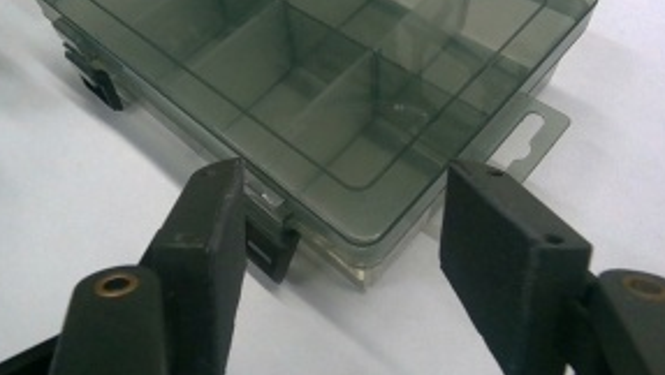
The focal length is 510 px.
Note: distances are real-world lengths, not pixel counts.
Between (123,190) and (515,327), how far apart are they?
0.178 metres

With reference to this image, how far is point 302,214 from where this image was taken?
6.04 inches

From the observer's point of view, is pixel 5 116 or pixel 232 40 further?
pixel 5 116

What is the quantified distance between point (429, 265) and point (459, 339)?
28mm

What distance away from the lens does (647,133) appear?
20.9 centimetres

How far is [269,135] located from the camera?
163mm

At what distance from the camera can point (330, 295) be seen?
185mm

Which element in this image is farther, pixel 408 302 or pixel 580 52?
pixel 580 52

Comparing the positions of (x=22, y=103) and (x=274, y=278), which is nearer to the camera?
(x=274, y=278)

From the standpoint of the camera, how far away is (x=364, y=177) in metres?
0.151

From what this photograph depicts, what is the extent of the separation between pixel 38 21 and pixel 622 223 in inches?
11.93

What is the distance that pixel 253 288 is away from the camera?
188 millimetres

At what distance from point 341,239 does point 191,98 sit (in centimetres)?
7.6

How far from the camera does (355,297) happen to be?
0.184m

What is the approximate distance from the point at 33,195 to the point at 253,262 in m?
0.108

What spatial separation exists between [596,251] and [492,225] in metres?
0.122

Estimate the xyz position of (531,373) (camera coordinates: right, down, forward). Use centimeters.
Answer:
(3.1, 2.9, 8.2)

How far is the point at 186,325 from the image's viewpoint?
0.074m

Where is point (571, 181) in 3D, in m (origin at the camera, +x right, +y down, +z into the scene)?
(0.092, -0.002, 0.201)

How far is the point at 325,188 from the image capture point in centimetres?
15.0

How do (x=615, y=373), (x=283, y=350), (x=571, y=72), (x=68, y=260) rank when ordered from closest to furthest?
(x=615, y=373) < (x=283, y=350) < (x=68, y=260) < (x=571, y=72)

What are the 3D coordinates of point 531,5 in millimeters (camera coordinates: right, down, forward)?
(72, -66, 186)

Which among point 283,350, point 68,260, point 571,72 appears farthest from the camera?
point 571,72
